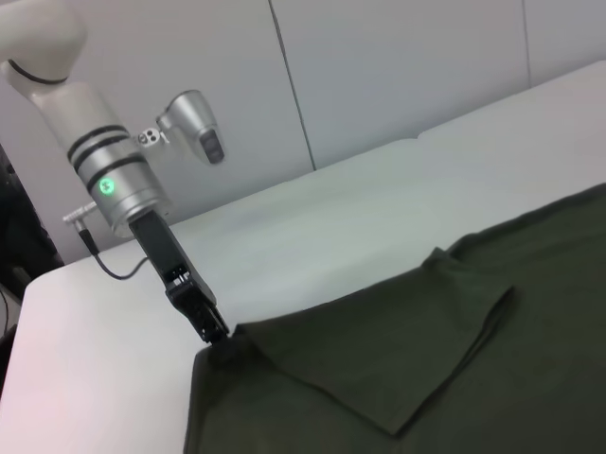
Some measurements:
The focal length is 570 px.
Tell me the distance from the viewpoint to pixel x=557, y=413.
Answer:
approx. 14.7in
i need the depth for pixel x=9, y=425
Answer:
approx. 20.2in
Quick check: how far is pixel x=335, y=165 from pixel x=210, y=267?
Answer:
approx. 11.0in
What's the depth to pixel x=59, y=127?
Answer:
approx. 18.2in
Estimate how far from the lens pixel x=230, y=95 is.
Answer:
approx. 31.6in
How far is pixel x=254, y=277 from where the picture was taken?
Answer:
approx. 24.8in
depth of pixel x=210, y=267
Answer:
approx. 26.7in
